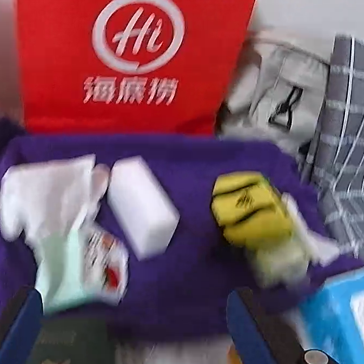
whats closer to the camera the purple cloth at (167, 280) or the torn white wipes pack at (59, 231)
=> The torn white wipes pack
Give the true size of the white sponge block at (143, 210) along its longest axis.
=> 9.4 cm
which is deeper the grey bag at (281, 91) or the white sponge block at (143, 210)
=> The grey bag
